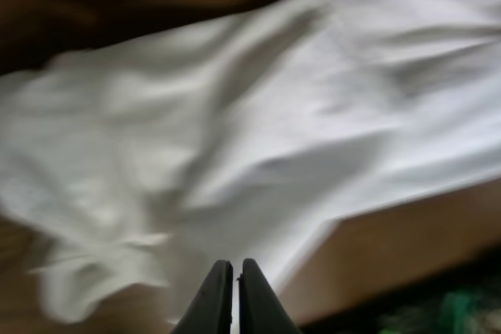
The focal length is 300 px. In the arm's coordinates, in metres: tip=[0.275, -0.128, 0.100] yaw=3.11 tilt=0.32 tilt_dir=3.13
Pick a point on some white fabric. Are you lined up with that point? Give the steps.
White fabric: at (185, 151)
Going straight down, the gripper lands at: (174, 151)
Offset right in the image ≈ 0.007 m
Offset up in the image ≈ -0.001 m
Image right, in the arm's axes = (cos(yaw), sin(yaw)) = (cos(3.11), sin(3.11)) = (-1.000, 0.032)
Image up, in the arm's axes = (-sin(yaw), cos(yaw)) = (-0.032, -1.000)
Move = offset right × image right + offset up × image up = 0.007 × (-1.000, 0.032) + (-0.001) × (-0.032, -1.000) = (-0.007, 0.001) m
Goal = tip + move = (0.275, -0.128) + (-0.007, 0.001) = (0.268, -0.127) m
Distance to move = √((-0.007)² + 0.001²) = 0.007 m
Lined up (within 0.02 m)? 0.007 < 0.02, so yes
